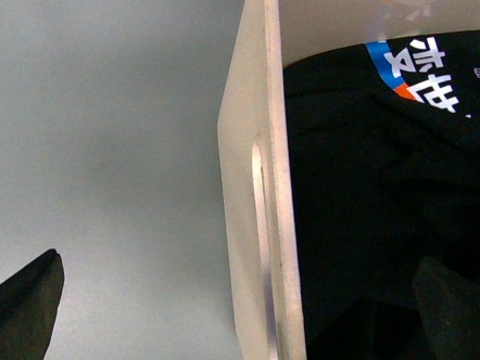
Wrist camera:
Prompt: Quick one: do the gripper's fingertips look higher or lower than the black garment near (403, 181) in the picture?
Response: lower

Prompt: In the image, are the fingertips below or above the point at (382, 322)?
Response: above

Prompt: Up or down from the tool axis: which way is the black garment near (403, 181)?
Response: down

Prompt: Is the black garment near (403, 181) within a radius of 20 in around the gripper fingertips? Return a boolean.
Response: true

